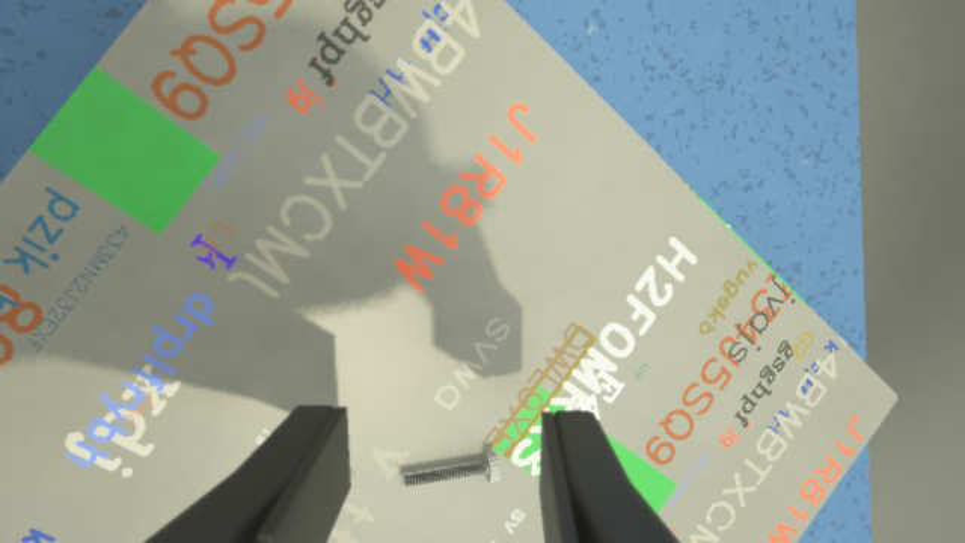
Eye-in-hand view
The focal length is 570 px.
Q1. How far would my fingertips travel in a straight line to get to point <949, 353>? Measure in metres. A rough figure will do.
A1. 0.23

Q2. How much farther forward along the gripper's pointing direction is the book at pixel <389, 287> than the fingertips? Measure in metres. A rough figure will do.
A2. 0.03

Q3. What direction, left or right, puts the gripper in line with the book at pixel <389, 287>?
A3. left

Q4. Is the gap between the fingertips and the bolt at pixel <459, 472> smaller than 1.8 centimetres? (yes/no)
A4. no

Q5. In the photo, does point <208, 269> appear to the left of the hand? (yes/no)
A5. yes

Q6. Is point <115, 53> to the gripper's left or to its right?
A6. left

